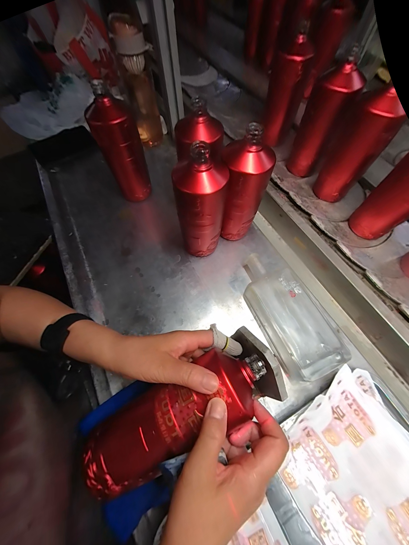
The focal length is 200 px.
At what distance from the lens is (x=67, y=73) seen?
59.7 centimetres

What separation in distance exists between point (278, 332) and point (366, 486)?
0.226 m

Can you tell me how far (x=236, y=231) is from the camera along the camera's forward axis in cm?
41.6

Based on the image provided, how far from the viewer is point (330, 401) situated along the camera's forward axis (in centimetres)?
30.0

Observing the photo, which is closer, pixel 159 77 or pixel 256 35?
pixel 159 77

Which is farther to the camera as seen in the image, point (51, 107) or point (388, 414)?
point (51, 107)

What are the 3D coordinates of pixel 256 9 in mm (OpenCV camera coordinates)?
(198, -1006, 759)

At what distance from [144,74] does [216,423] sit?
2.561 feet

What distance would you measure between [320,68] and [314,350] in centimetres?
82.5

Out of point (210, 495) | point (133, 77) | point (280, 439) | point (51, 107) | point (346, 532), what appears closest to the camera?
point (210, 495)

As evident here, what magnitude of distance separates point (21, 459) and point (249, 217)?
1.396 feet

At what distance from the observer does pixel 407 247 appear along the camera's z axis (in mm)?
413

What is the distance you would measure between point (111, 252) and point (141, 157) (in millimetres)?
212

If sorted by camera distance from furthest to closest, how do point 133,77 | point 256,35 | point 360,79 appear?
point 256,35, point 133,77, point 360,79

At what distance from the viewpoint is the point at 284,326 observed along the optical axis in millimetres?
320

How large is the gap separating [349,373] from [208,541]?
0.926ft

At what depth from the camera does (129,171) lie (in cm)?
43.4

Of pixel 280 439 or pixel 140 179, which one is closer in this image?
pixel 280 439

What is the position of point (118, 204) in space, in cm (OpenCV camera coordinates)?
(-22.0, -17.4, 50.6)

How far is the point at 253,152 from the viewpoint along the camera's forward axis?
0.961 feet

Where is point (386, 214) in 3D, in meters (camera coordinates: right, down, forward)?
(0.339, -0.108, 0.368)

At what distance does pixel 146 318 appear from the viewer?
1.219ft

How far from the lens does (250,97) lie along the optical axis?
61.5 cm
